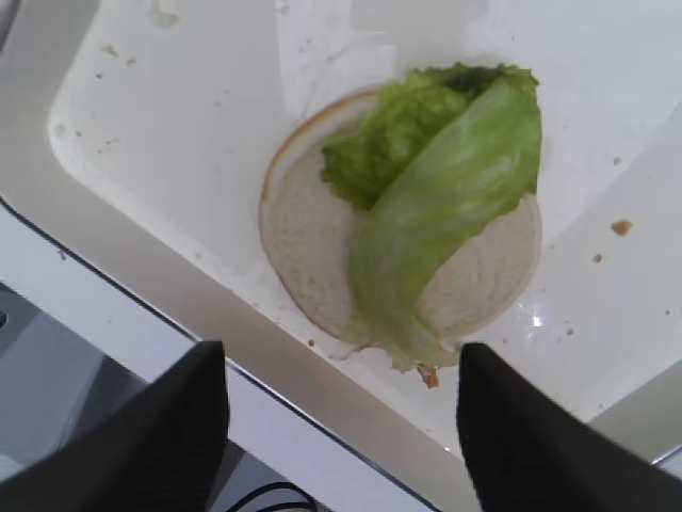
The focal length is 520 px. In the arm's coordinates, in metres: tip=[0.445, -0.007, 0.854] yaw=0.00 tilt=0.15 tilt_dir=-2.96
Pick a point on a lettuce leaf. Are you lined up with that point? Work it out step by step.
Lettuce leaf: pixel (474, 168)
Spot straight below the gripper: (367, 277)
Gap right in the image ≈ 0.029 m
Gap up in the image ≈ 0.039 m
Image right, in the arm's axes = (cos(yaw), sin(yaw)) = (cos(0.00), sin(0.00)) = (1.000, 0.000)
Image up, in the arm's axes = (-sin(yaw), cos(yaw)) = (0.000, 1.000)
Move = gap right * image right + gap up * image up = 0.029 * (1.000, 0.000) + 0.039 * (0.000, 1.000) = (0.029, 0.039) m
New position = tip + move = (0.445, -0.007) + (0.029, 0.039) = (0.474, 0.032) m
Length of the move = sqrt(0.029^2 + 0.039^2) = 0.049 m
Lined up (within 0.02 m)? 0.049 >= 0.02, so no
